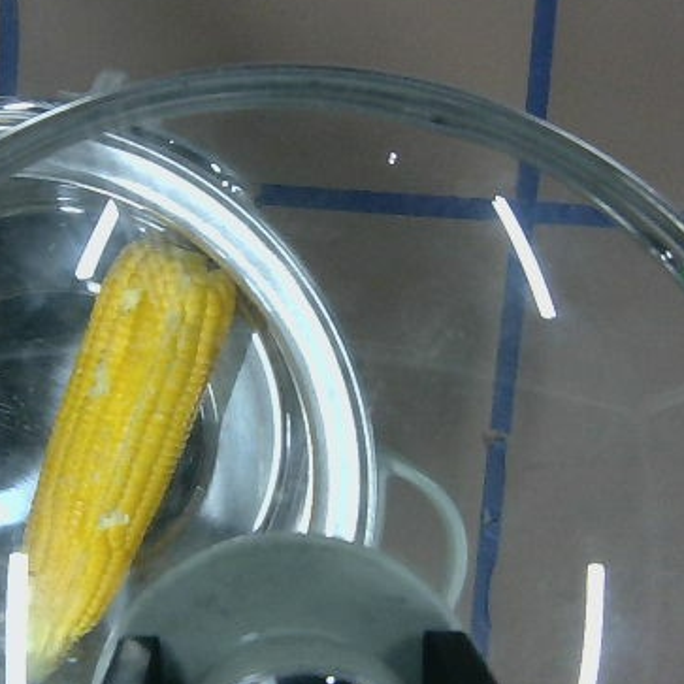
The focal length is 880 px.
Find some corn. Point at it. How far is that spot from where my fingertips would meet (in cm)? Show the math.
Where the fingertips would meet: at (288, 679), depth ~ 16.0 cm
Corn: at (164, 308), depth ~ 31.2 cm
Forward = object depth - fingertip depth = 31.2 - 16.0 = 15.2 cm
Right of the fingertips ~ -3.3 cm
Down from the fingertips ~ -7.7 cm
Distance = sqrt(forward**2 + right**2 + down**2) = sqrt(15.2**2 + (-3.3)**2 + (-7.7)**2) = 17.4 cm
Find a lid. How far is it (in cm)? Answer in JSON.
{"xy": [583, 396], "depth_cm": 41.2}
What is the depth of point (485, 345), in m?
0.410
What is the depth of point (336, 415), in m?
0.282
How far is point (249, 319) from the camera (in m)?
0.339
